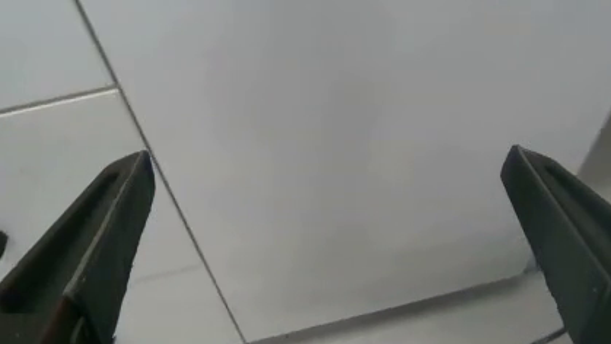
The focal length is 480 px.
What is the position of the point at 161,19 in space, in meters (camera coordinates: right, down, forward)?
(-0.076, -0.080, 0.252)

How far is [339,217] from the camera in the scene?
0.427m

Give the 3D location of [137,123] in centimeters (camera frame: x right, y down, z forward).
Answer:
(-10.4, -3.0, 29.9)

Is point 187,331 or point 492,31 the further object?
point 187,331

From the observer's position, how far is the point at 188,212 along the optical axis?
0.375 metres

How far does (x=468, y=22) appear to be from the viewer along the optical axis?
0.984ft

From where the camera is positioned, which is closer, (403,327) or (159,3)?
(159,3)

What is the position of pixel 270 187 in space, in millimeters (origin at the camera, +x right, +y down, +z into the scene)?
(-27, 12, 373)

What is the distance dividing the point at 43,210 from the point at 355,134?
0.231m

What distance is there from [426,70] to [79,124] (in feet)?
0.731

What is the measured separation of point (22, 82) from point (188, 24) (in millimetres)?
98

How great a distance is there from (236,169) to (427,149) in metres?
0.152

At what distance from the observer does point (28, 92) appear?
0.875ft

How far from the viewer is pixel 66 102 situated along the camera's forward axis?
27.7 cm

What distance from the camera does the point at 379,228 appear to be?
1.494 feet

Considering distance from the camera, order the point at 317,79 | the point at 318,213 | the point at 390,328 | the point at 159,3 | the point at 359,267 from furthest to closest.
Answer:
1. the point at 390,328
2. the point at 359,267
3. the point at 318,213
4. the point at 317,79
5. the point at 159,3

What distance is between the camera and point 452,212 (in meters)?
0.467

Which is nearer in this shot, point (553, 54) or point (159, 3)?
point (159, 3)

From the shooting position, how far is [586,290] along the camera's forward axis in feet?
0.304

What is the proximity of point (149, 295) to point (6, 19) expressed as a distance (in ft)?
0.970

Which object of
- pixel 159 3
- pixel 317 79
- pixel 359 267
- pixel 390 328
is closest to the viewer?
pixel 159 3

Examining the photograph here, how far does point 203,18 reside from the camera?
0.257m

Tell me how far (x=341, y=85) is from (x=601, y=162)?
0.584 metres
